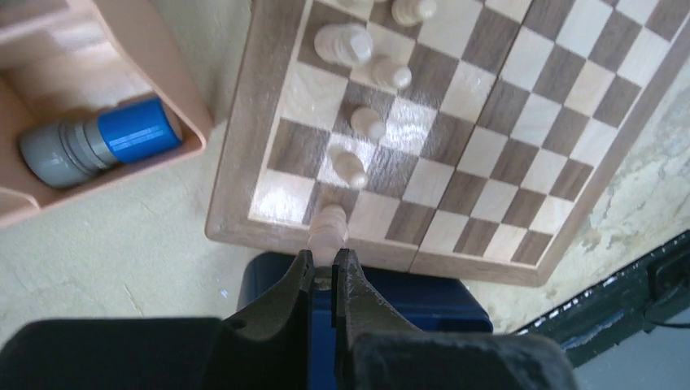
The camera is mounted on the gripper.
the spot at (242, 288) vs the board @ (244, 145) depth delta (m) = 0.05
the spot at (50, 104) distance to camera (m) = 0.18
farther object (the spot at (228, 157) | the spot at (364, 304)) = spot at (228, 157)
depth to the spot at (455, 315) (m) = 0.25
